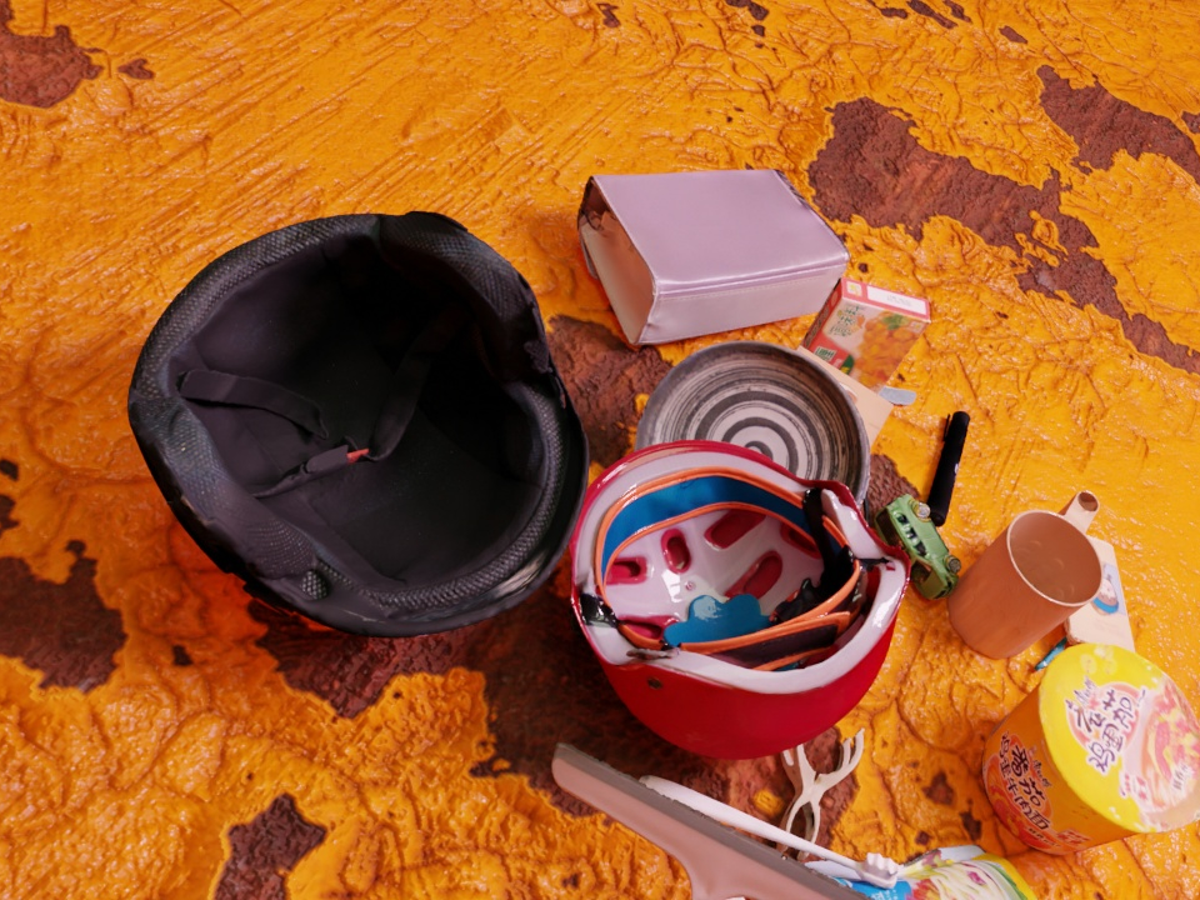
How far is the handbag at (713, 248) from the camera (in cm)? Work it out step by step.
Edges: (586, 261), (848, 251)
Real size across the view ≈ 23.1 cm
Size in pixels = sqrt((848 - 586)^2 + (261 - 251)^2) = 262 px
Focal length ≈ 1150 px
Depth = focal length * real size / size in pixels = 1150 * 23.1 / 262 = 101.4 cm
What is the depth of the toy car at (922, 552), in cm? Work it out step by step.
Edges: (891, 501), (950, 593)
Real size across the view ≈ 8.9 cm
Size in pixels = sqrt((950 - 891)^2 + (593 - 501)^2) = 109 px
Depth = focal length * real size / size in pixels = 1150 * 8.9 / 109 = 93.9 cm
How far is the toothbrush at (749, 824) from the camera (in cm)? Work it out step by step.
Edges: (640, 781), (900, 873)
Real size across the view ≈ 18.1 cm
Size in pixels = sqrt((900 - 640)^2 + (873 - 781)^2) = 276 px
Depth = focal length * real size / size in pixels = 1150 * 18.1 / 276 = 75.4 cm
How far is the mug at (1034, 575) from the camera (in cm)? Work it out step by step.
Edges: (1079, 528), (970, 647)
Real size across the view ≈ 13.0 cm
Size in pixels = sqrt((1079 - 970)^2 + (647 - 528)^2) = 161 px
Depth = focal length * real size / size in pixels = 1150 * 13.0 / 161 = 92.9 cm
